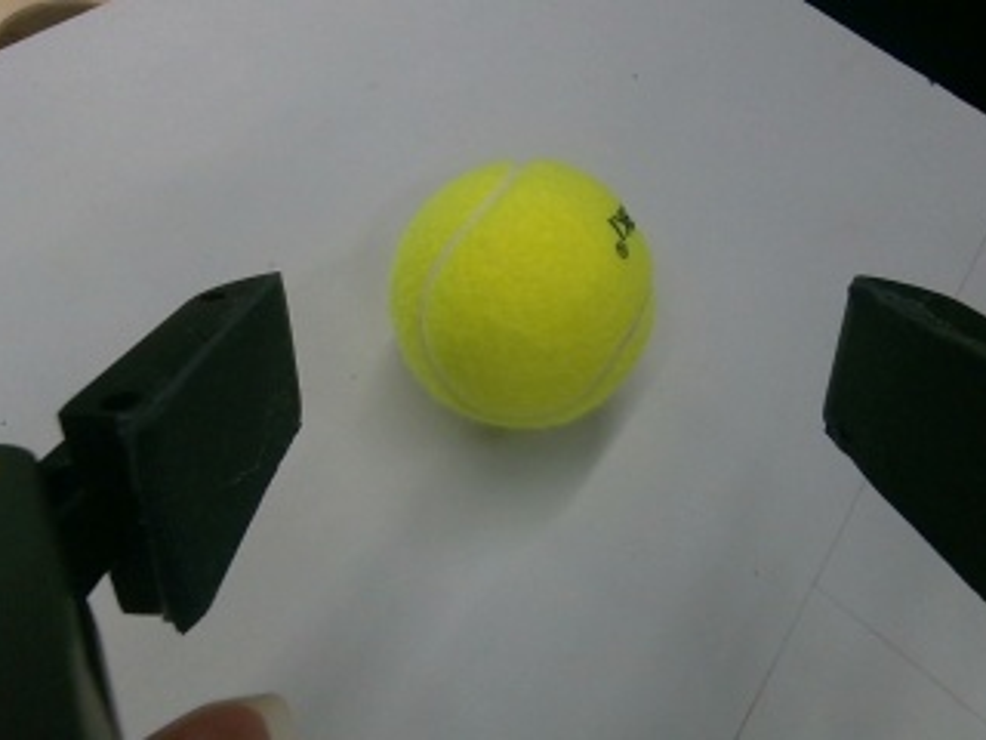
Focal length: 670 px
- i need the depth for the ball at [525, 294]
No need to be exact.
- about 14 centimeters
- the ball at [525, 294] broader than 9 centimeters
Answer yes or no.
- no
